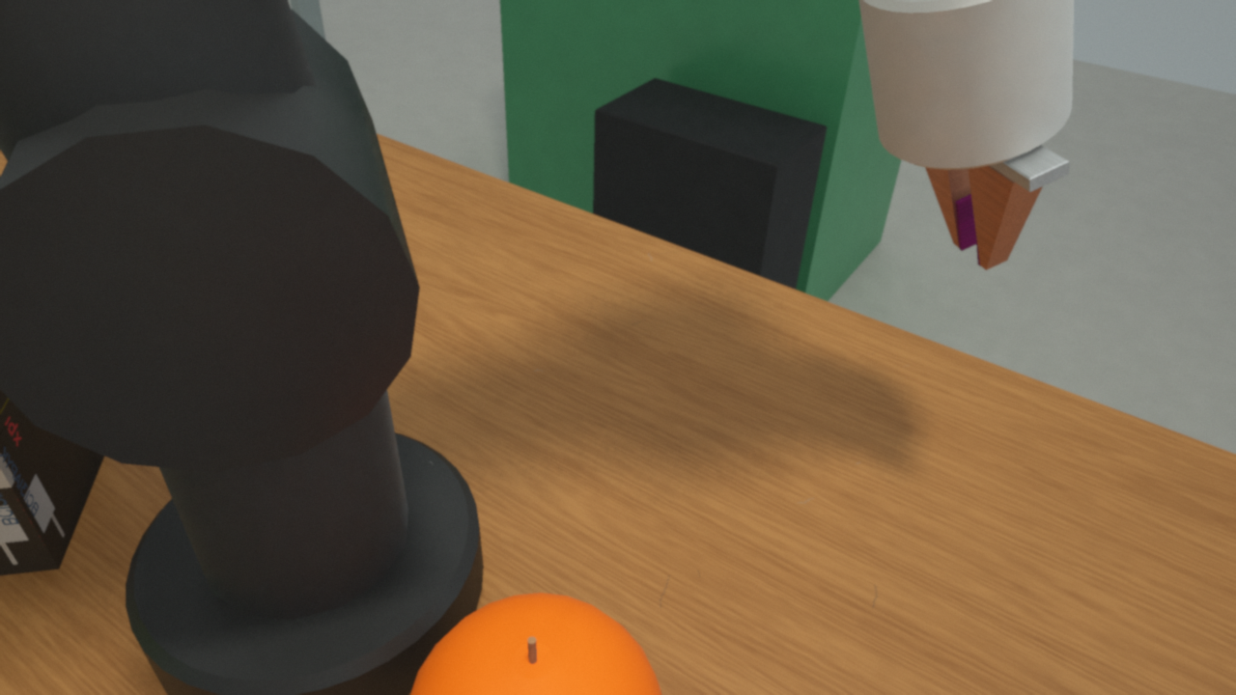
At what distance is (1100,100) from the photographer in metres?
3.346

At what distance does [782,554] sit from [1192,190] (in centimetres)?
302.6

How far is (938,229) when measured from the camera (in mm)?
2511

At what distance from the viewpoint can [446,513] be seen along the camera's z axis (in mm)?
349

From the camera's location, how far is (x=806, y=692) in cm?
33.0

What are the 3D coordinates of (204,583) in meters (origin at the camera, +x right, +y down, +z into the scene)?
(-0.154, 0.088, 0.319)

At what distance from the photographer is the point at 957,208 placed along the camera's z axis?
359 mm

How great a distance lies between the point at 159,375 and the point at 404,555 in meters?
0.142

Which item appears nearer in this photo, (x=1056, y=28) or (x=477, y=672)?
(x=477, y=672)

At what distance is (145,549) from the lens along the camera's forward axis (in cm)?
33.0

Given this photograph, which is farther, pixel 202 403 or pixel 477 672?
pixel 477 672

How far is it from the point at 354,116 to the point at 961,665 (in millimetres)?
302

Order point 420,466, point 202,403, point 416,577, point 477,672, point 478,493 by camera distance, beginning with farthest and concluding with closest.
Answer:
point 478,493
point 420,466
point 416,577
point 477,672
point 202,403

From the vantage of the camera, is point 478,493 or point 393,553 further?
point 478,493

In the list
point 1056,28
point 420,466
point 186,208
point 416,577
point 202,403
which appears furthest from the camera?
point 420,466

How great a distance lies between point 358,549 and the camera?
1.002 ft

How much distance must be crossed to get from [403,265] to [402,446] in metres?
0.177

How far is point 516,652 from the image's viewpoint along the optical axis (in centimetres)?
25.4

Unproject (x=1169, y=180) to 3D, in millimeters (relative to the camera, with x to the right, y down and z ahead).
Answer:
(1808, -549, 2818)

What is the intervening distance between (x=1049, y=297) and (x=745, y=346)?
2042 mm

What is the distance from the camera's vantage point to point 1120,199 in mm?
2698

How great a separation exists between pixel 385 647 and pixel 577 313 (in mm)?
259

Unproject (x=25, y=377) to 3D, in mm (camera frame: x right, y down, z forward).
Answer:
(-140, 7, 203)
